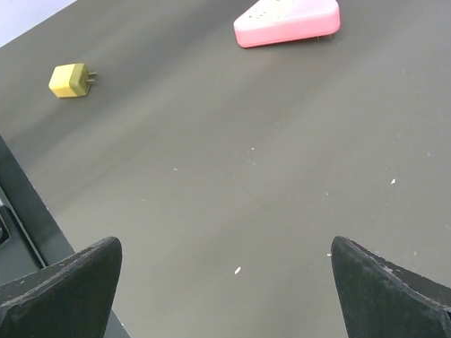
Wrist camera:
Operator: Approaching the yellow charger block at pixel (70, 81) to sweep it over to the pink socket block at pixel (295, 12): come at it from the left or right, in camera terms?
Robot: left
Operator: If this image were spun half a turn, would the gripper appear left of the yellow charger block at pixel (70, 81)?
Robot: yes
Operator: Starting a slow upward pan at the bottom of the picture, which would a viewer see before the other: the yellow charger block at pixel (70, 81) or the pink socket block at pixel (295, 12)?
Robot: the yellow charger block
Operator: A caption banner slides in from one edge of the photo. From which edge, top or bottom, must it come to cover the pink socket block at pixel (295, 12) before the yellow charger block at pixel (70, 81)?
Robot: top
